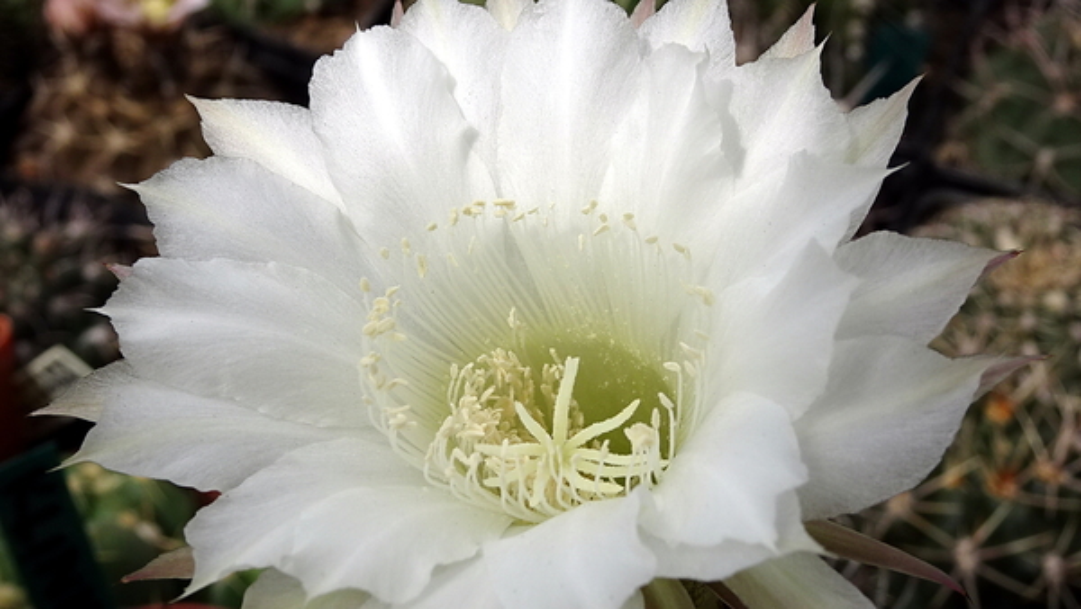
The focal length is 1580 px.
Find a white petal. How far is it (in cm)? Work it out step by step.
Position in the image: (334, 514)
Opposite edges: (186, 528), (507, 521)
Apparent size = √((507 - 186)² + (528 - 521)²) = 321 px
True size ≈ 3.2 cm
Depth = focal length × true size / apparent size = 1580 × 3.2 / 321 = 15.8 cm
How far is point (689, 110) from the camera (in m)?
0.163
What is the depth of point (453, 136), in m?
0.175
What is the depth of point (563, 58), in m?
0.172
